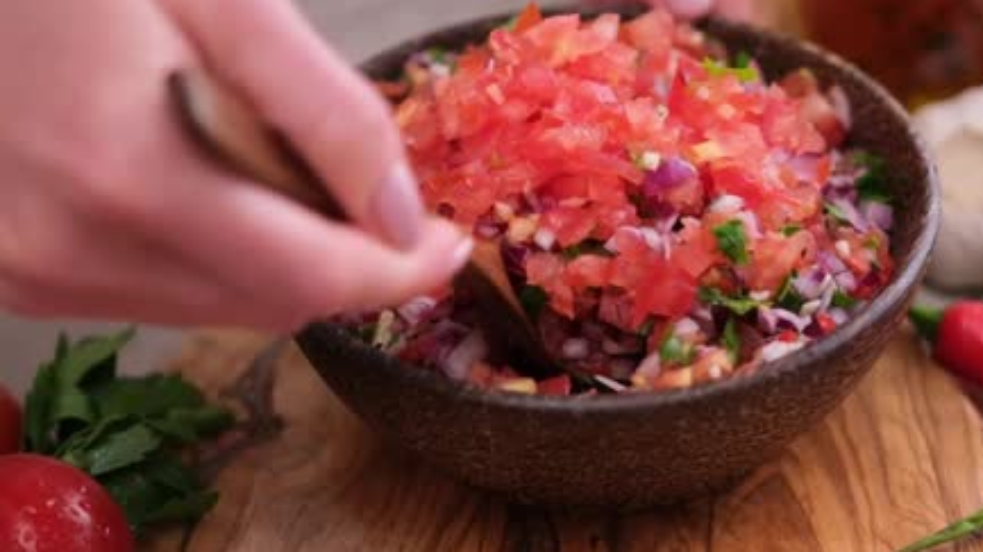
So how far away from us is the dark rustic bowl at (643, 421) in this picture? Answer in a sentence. The range from the camera to the dark rustic bowl at (643, 421) is 48.7 cm.
